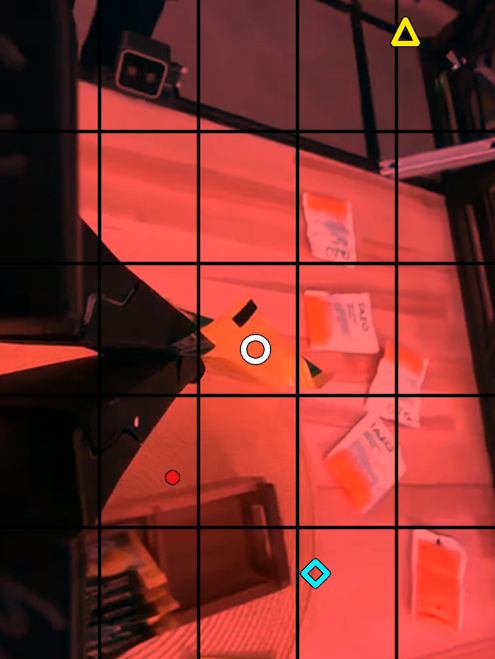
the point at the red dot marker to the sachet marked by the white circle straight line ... 10.9 in
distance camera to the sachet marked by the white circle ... 4.8 in
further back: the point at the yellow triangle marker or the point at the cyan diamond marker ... the point at the yellow triangle marker
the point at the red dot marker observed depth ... 14.5 in
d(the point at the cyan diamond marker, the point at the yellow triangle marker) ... 106.0 in
